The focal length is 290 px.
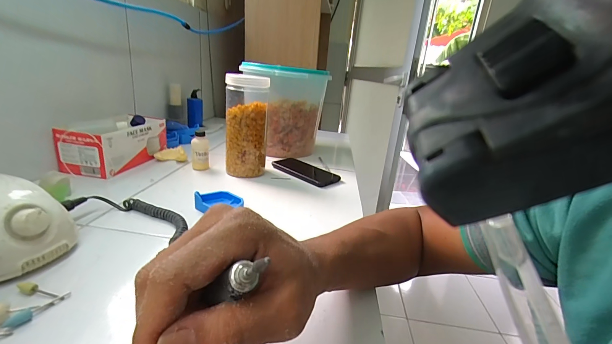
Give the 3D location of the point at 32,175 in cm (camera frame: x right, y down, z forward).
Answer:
(-53.8, 0.6, 57.8)

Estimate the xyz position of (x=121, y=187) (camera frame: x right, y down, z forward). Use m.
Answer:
(-0.351, 0.029, 0.560)

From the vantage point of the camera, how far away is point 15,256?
300mm

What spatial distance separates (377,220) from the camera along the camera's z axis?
1.181 ft

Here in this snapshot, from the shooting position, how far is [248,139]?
61.2 centimetres

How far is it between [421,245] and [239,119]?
0.41 meters

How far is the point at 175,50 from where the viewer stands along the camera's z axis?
0.97m

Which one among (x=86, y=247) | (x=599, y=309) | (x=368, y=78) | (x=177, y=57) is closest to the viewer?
(x=599, y=309)

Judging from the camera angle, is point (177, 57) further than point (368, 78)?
No

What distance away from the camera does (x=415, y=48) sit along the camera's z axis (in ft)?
4.18

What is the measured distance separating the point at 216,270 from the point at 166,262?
24mm

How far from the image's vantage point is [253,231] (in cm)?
16.6

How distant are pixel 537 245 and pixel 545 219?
2.5cm

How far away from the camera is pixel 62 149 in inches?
22.03

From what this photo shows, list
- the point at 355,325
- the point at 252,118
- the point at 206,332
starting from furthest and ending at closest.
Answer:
the point at 252,118 → the point at 355,325 → the point at 206,332

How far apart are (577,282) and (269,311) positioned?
0.822 ft

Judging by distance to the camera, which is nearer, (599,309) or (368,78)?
(599,309)

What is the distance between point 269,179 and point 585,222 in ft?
1.68

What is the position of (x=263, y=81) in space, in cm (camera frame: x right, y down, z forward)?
(-8.5, -18.0, 58.2)

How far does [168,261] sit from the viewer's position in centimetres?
14.4

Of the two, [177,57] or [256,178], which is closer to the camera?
[256,178]

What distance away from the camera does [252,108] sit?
593mm

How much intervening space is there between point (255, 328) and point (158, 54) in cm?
104.7
